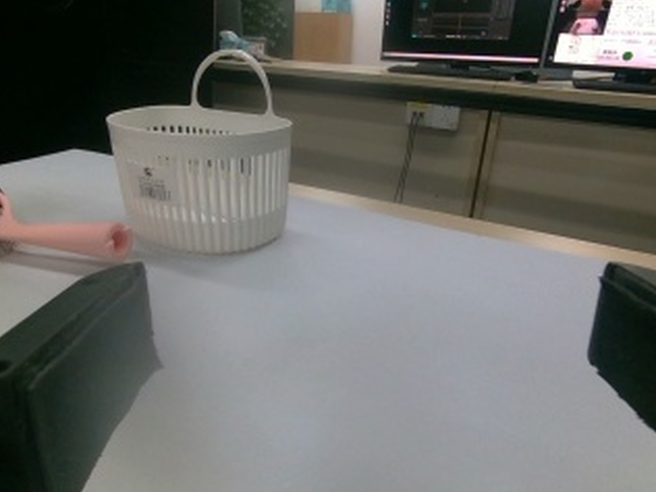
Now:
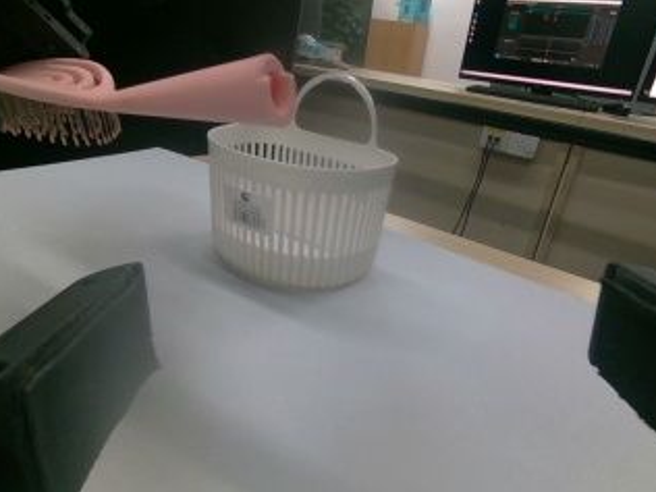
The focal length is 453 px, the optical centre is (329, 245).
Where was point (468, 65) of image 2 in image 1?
[388, 47]
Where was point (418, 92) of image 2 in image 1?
[338, 75]
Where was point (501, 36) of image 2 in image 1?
[415, 16]
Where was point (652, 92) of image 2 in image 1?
[556, 57]
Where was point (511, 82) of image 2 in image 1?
[429, 59]
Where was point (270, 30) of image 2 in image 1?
[190, 29]
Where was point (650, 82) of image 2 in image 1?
[553, 48]
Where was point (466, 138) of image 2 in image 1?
[392, 116]
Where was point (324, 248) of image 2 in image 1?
[231, 212]
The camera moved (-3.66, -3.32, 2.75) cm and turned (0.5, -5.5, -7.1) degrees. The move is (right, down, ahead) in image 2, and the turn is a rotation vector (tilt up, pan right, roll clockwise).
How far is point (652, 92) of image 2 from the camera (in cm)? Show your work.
In image 1: (556, 57)
Lens distortion: small
Corrected for the turn = (556, 57) rotated by (-0.5, 5.5, 7.1) degrees = (635, 85)
Shift in x = 635 - 652 = -17 px
Pixels from centre = 635 - 329 = 306 px
Depth = (focal length · move right - pixels from centre · move ahead) / shift = (453 · (-3.66) - 306 · 2.75) / (-17) = (-1657.98 - 841.5) / (-17) = -2499.48 / (-17) = 147.0 cm
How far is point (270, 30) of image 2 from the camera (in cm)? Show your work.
In image 1: (190, 29)
Lens distortion: small
Corrected for the turn = (190, 29) rotated by (-0.5, 5.5, 7.1) degrees = (263, 26)
Shift in x = 263 - 270 = -7 px, too small to triangulate
Depth ≈ 137.2 cm
